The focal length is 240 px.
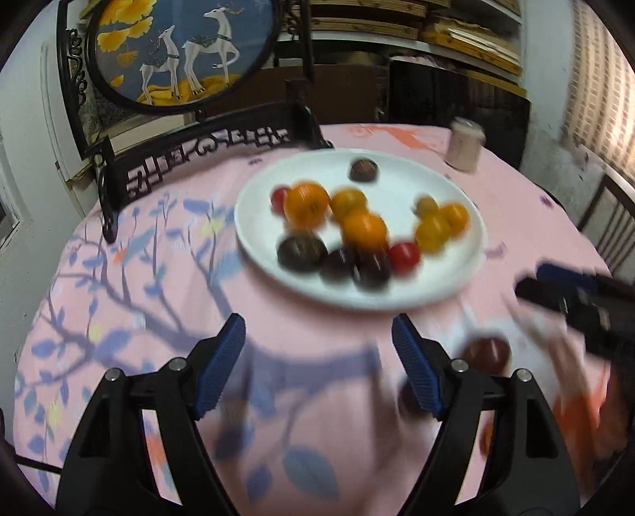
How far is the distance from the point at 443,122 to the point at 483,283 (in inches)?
46.58

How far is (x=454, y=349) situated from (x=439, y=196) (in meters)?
0.192

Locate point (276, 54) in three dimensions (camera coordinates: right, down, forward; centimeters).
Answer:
(-18.7, -89.1, 82.7)

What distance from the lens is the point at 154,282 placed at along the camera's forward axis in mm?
203

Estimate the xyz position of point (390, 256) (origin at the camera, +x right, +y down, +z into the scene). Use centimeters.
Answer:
(5.7, 0.4, 18.4)

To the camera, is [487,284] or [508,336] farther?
[487,284]

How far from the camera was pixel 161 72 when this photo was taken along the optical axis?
0.717ft

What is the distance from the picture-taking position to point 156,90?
9.14 inches

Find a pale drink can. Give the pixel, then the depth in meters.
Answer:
(464, 149), 0.342 meters

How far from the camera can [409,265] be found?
18.3 centimetres

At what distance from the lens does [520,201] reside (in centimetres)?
30.0

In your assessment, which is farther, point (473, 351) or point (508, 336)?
point (508, 336)

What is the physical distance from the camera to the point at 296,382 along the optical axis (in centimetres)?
14.4

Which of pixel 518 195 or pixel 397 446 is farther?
pixel 518 195

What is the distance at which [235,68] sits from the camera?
0.929 feet

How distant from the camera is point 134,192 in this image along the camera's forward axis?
30.7cm

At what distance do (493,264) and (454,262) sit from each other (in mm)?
66

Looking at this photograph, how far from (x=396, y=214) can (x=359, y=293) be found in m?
0.123

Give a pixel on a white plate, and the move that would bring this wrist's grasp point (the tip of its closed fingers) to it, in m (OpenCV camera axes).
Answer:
[397,175], offset (0.110, -0.140, 0.181)
